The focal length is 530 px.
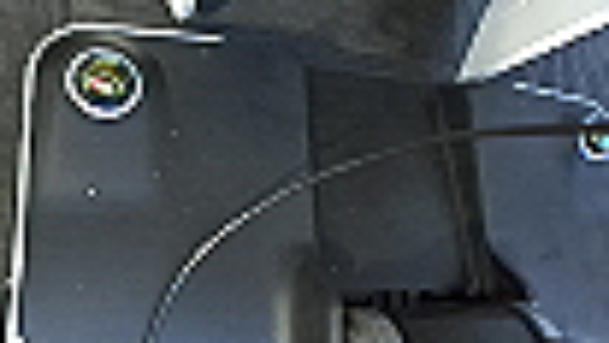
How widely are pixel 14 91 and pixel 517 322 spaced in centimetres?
61.0

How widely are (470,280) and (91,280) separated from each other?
1.174ft

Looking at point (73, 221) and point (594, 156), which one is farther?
point (594, 156)

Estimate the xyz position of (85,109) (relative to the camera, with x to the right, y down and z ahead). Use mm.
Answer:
(-165, -46, 418)

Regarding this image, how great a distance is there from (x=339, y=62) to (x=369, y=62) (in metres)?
0.05

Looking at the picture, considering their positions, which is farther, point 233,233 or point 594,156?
point 594,156

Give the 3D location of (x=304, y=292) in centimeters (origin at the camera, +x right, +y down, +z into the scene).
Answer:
(0.0, 10.0, 43.2)

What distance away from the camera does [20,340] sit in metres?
0.36

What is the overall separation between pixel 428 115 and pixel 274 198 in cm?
23.8

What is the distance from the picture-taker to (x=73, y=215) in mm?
398

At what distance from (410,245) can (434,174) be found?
0.09 metres

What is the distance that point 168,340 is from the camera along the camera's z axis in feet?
1.29

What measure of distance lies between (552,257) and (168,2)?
0.58 meters

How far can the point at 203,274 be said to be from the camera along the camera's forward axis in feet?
1.37

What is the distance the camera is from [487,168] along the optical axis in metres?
0.56

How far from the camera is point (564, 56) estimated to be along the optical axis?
1012mm

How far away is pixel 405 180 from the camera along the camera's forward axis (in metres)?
0.56

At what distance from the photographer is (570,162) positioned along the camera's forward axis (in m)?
0.61

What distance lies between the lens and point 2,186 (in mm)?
635

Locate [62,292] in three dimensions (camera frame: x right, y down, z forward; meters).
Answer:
(-0.172, 0.087, 0.380)

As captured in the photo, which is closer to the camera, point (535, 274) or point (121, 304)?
point (121, 304)
